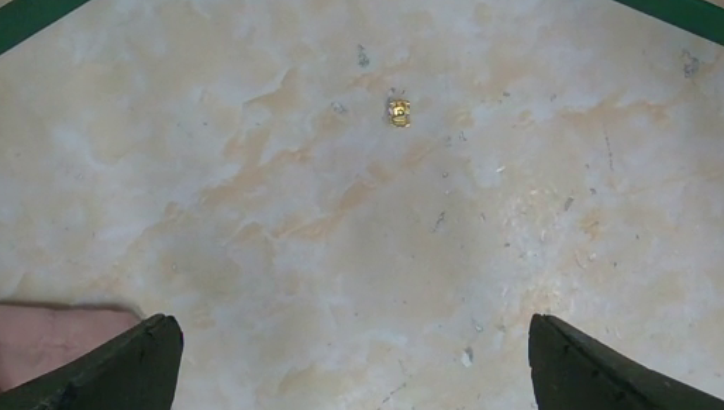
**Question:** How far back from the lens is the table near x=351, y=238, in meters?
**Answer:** 0.277 meters from the camera.

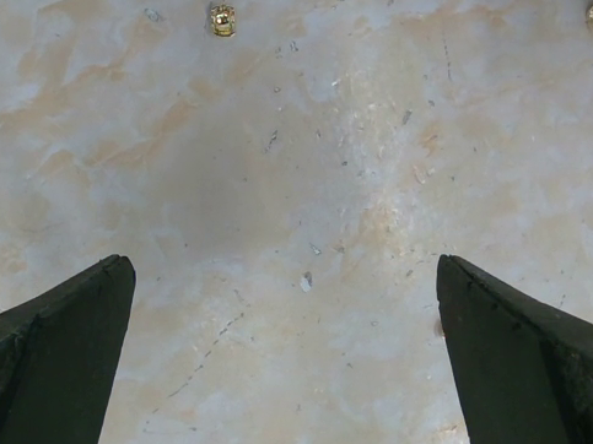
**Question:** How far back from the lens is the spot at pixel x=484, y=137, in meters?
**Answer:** 0.245 meters from the camera.

